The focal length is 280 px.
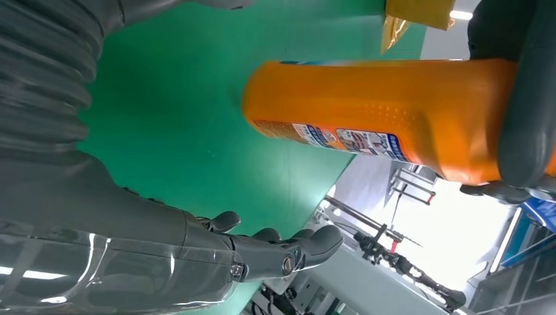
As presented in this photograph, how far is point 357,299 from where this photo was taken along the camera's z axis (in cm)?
134.6

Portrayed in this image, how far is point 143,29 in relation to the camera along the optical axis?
25.2 centimetres

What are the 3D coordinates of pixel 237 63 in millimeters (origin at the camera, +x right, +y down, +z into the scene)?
(-50, -122, 354)

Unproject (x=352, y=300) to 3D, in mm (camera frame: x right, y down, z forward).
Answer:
(363, 668, 1350)

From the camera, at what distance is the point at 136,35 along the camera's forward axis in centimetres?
25.0

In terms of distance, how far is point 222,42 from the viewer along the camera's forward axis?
0.323 m

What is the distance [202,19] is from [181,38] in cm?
3.1

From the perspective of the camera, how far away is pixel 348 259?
147.3 cm

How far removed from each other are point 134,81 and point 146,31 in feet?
0.154

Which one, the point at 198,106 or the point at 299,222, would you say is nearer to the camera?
the point at 198,106

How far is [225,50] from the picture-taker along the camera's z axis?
0.331m

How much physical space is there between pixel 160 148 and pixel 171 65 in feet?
0.306

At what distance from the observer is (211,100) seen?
1.140ft

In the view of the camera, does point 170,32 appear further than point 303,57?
No

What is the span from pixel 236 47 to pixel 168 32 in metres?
0.092

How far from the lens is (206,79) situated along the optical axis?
32.9 centimetres

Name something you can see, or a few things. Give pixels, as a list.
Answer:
- bottle [387, 111]

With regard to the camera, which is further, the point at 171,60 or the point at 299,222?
the point at 299,222
